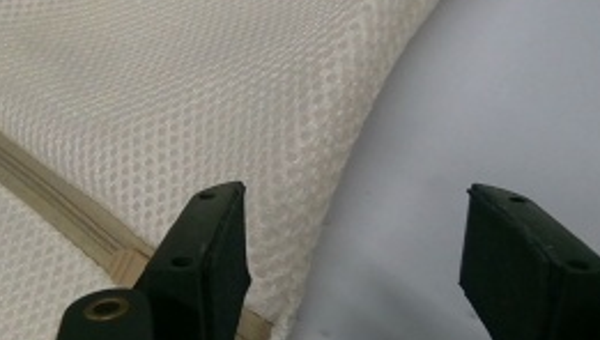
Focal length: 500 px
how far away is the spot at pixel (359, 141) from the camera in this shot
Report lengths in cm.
15.9 cm.
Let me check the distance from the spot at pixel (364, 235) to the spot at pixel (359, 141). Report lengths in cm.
3.2 cm.
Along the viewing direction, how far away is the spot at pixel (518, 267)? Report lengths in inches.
3.1 in.
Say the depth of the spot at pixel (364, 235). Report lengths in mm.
144 mm.
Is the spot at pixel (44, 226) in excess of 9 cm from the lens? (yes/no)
Yes.
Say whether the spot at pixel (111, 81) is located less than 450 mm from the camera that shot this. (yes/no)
Yes.
